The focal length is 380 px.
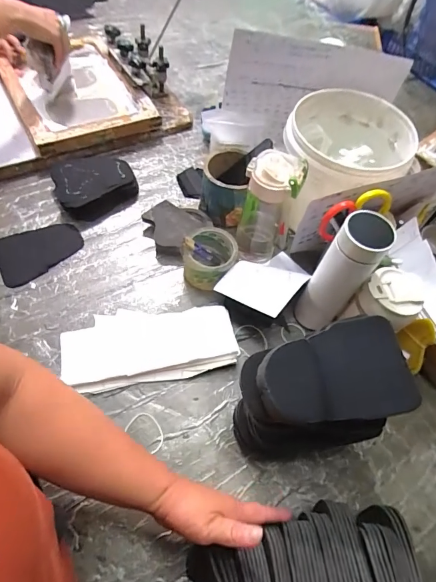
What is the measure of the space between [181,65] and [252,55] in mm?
477

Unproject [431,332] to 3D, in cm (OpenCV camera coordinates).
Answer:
(29.7, 5.8, 53.0)

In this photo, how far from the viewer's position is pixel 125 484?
378 millimetres

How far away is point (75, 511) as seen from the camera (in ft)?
1.546

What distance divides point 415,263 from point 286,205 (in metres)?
0.231

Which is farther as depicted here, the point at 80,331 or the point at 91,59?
the point at 91,59

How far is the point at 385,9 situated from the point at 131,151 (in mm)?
1830

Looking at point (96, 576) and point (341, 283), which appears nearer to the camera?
point (96, 576)

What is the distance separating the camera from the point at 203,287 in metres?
0.654

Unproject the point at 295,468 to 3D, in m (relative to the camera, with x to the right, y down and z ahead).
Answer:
(0.106, 0.245, 0.526)

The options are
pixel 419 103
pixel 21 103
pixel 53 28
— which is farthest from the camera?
pixel 419 103

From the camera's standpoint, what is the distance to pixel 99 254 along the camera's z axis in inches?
26.52

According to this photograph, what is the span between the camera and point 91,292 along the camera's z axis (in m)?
0.633

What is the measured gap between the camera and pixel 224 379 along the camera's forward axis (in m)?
0.580

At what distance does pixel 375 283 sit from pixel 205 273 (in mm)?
261

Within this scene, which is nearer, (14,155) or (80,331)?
(80,331)

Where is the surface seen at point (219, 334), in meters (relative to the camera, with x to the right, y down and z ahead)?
(0.002, 0.068, 0.593)

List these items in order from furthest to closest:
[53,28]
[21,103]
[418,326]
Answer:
1. [21,103]
2. [53,28]
3. [418,326]

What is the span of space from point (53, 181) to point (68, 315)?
28.5 centimetres

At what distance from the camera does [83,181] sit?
2.276ft

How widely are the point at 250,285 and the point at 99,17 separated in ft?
2.949

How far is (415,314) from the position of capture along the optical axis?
0.503 m

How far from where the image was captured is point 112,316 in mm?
606
